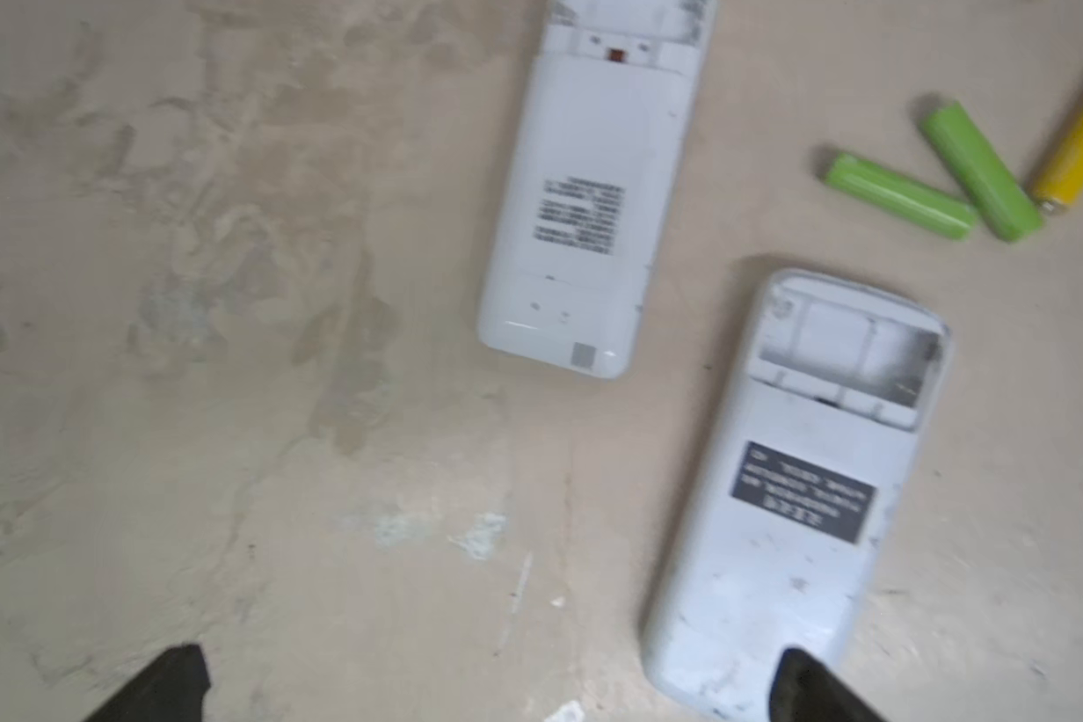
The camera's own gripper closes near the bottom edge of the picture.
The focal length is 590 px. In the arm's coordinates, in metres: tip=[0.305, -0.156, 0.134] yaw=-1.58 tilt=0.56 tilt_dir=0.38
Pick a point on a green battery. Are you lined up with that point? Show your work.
Green battery: at (859, 178)
Going straight down, the gripper lands at: (553, 514)
Error right in the image ~ 0.097 m
Error up in the image ~ 0.103 m
Image right, in the arm's axes = (cos(yaw), sin(yaw)) = (cos(-1.58), sin(-1.58)) = (-0.009, -1.000)
Image up, in the arm's axes = (-sin(yaw), cos(yaw)) = (1.000, -0.009)
Move = error right * image right + error up * image up = 0.097 * (-0.009, -1.000) + 0.103 * (1.000, -0.009) = (0.102, -0.098) m
Goal = tip + move = (0.305, -0.156) + (0.102, -0.098) = (0.407, -0.254) m
Length of the move = sqrt(0.102**2 + (-0.098)**2) = 0.141 m
Lined up (within 0.02 m)? 0.141 >= 0.02, so no
